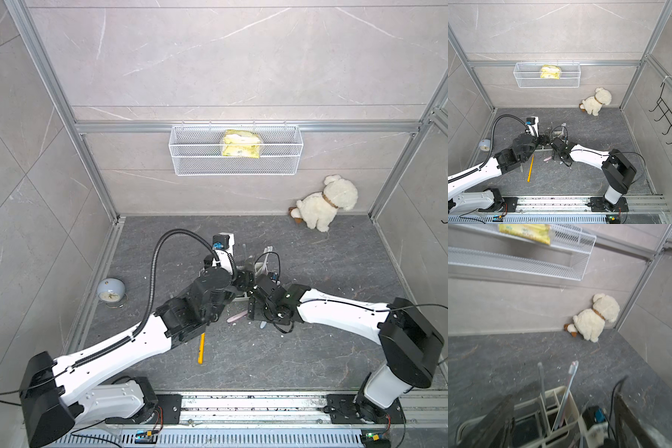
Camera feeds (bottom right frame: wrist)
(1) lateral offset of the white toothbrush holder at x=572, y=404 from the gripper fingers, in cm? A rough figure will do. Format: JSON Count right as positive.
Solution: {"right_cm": 2}
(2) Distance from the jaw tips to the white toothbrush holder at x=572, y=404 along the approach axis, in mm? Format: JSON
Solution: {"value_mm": 136}
